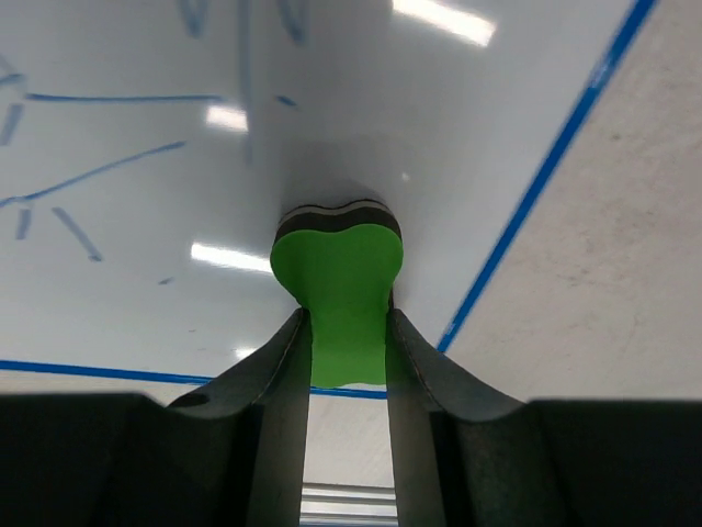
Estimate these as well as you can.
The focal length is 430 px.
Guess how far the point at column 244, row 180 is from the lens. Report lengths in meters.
0.137 m
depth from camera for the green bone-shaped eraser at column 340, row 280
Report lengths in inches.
5.2 in
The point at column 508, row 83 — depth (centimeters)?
12.4 cm
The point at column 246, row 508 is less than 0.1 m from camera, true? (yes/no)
yes
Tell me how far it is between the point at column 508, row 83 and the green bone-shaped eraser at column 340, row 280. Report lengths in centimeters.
7.6 cm
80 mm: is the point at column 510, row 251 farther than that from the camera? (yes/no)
yes
